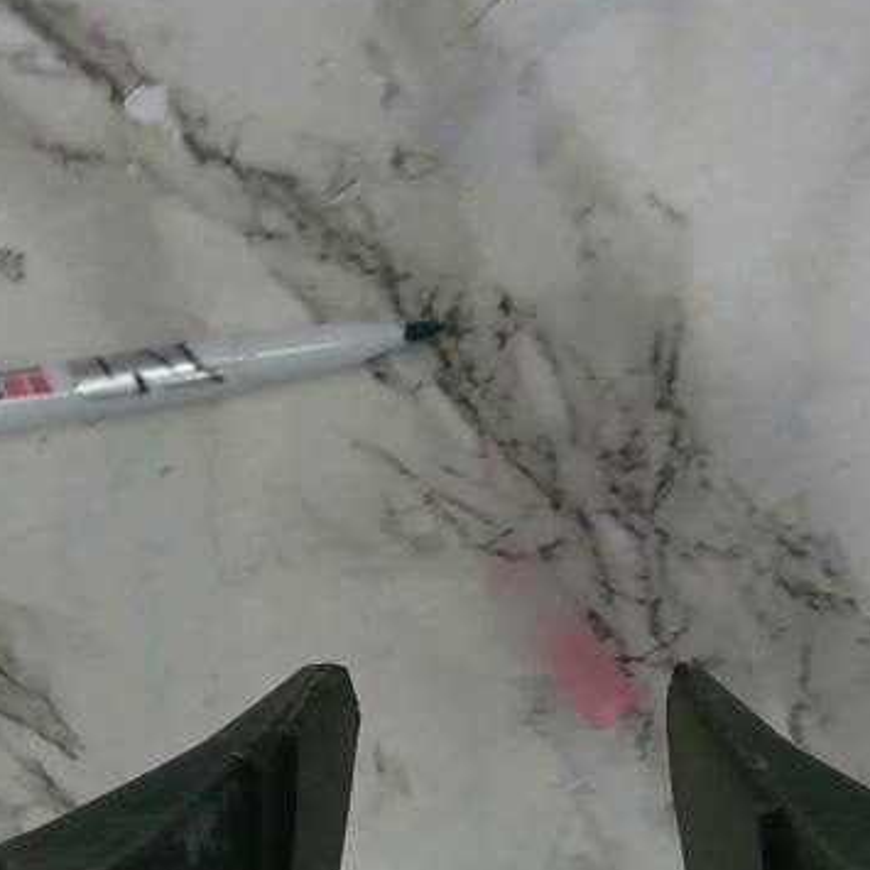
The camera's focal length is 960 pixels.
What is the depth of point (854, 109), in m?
0.16
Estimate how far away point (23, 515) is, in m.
0.18
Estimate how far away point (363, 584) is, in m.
0.19
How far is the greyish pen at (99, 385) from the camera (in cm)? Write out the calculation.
True size ≈ 1.0 cm
Edge pixels: (95, 359), (104, 418)
Apparent size = √((104 − 95)² + (418 − 359)²) = 60 px
Distance = focal length × true size / apparent size = 960 × 1.0 / 60 = 16.0 cm
